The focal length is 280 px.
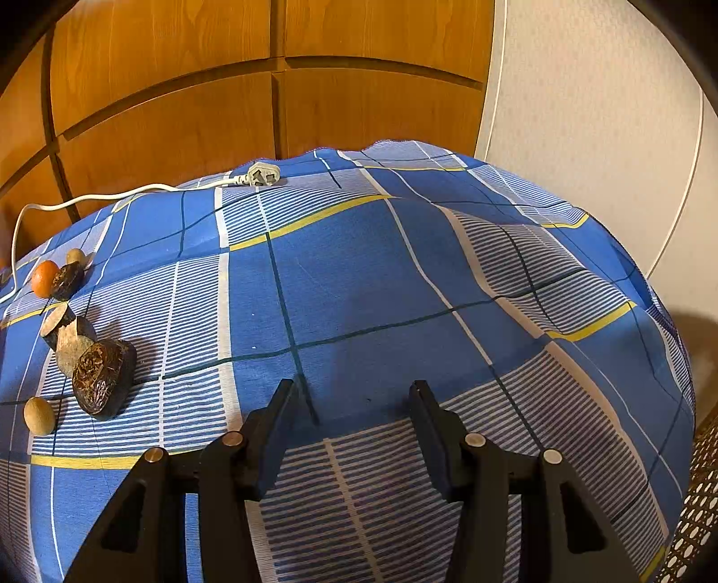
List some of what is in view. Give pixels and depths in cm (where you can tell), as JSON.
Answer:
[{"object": "dark brown fruit", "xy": [102, 377]}, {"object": "plug", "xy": [264, 175], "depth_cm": 26.6}]

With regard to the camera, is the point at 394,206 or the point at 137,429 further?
the point at 394,206

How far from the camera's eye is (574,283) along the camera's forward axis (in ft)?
0.54

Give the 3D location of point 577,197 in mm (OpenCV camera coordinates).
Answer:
(364, -187, 308)

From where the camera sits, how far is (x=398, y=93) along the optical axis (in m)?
0.35

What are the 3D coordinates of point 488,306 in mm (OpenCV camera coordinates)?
(89, -4, 167)

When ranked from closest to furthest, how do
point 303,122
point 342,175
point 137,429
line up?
point 137,429 < point 342,175 < point 303,122

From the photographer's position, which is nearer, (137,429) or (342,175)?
(137,429)

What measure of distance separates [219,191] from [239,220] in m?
0.05

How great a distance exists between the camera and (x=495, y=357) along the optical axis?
13.8 cm

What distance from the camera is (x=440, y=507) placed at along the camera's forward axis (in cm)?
8.7

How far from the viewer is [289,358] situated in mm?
135

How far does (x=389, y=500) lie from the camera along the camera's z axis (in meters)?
0.09

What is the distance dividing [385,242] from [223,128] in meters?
0.32

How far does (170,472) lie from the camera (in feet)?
0.19

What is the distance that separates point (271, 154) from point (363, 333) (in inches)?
14.03

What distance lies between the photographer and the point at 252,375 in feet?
0.42

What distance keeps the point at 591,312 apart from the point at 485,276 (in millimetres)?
98
